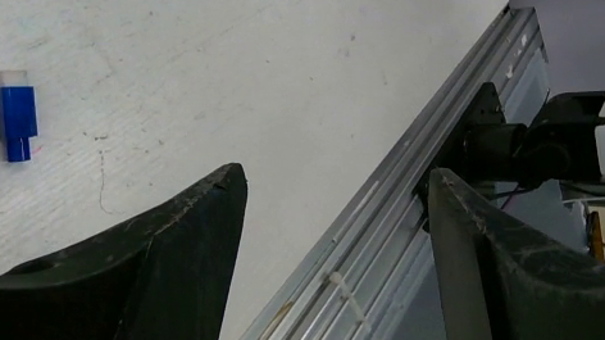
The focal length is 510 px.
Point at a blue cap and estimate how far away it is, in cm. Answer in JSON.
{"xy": [13, 98], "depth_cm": 21.6}
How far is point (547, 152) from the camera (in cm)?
46.3
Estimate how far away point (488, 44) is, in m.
0.639
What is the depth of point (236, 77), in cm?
32.5
